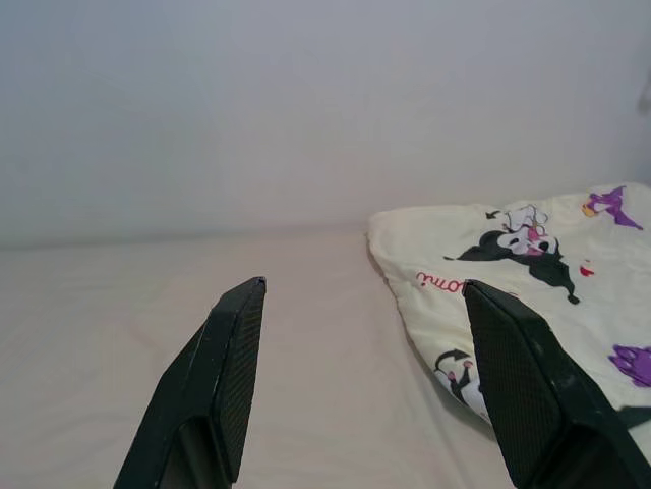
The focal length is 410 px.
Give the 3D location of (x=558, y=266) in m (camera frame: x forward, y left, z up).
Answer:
(0.711, -0.396, -0.047)

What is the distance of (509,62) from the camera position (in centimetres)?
82.0

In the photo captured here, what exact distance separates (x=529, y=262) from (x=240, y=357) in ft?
2.394

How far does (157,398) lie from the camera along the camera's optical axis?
2.78 inches

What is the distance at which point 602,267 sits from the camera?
71.6cm

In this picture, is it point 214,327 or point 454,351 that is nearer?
point 214,327

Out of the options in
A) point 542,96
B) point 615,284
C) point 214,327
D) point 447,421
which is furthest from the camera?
point 542,96

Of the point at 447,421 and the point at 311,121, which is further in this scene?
the point at 311,121

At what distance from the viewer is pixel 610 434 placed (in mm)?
63

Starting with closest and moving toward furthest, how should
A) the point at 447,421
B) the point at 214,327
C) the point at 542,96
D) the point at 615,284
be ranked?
the point at 214,327
the point at 447,421
the point at 615,284
the point at 542,96

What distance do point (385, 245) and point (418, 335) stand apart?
9.14 inches

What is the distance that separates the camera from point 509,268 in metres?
0.701

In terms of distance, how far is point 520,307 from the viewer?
91 millimetres

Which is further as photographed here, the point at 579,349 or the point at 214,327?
the point at 579,349

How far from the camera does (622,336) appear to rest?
587 millimetres

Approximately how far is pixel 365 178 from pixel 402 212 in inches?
4.21

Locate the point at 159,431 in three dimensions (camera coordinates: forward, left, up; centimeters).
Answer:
(6.5, 2.6, -3.0)

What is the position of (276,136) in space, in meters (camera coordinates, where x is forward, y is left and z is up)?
(0.828, 0.102, 0.205)

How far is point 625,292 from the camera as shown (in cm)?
66.2

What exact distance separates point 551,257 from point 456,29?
1.510 ft

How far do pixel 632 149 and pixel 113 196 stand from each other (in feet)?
3.700

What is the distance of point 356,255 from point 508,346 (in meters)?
0.756

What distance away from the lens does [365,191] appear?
2.967 ft
